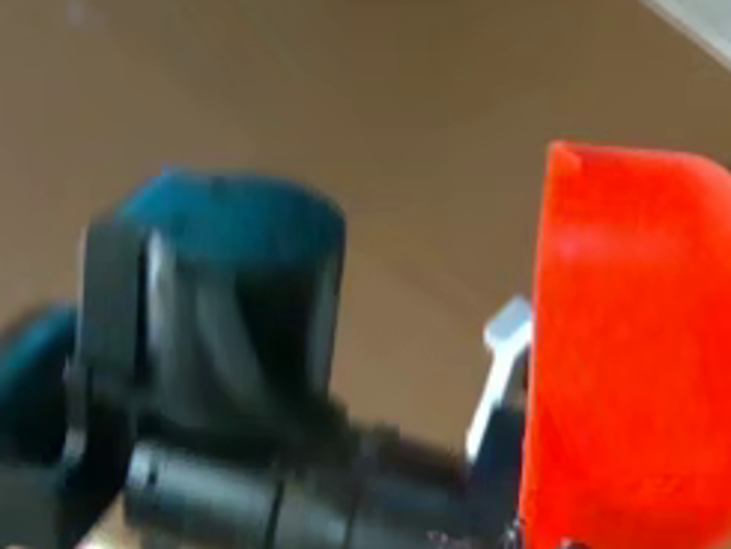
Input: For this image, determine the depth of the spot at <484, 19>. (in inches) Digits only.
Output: 41.7
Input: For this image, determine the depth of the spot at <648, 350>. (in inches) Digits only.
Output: 4.0
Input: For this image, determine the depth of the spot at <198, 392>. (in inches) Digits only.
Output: 11.4
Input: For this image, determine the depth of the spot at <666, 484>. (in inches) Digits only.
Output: 3.9
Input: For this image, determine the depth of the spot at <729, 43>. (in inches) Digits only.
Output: 40.9
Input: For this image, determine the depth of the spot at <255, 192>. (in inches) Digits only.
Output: 11.8
